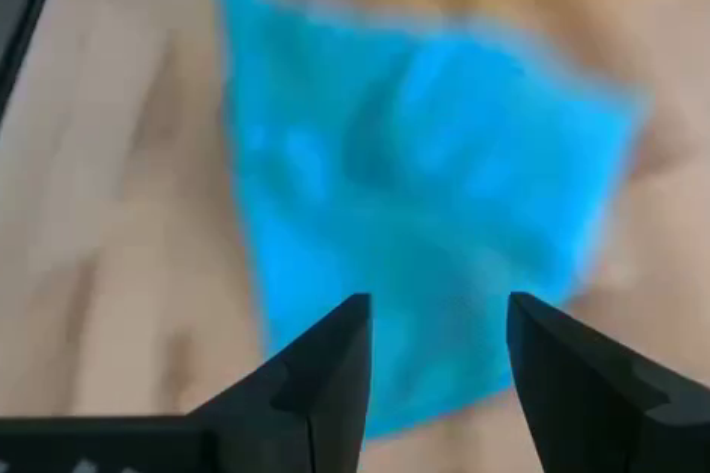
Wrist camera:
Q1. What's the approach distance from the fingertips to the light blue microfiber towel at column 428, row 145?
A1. 0.170 meters along the approach axis.

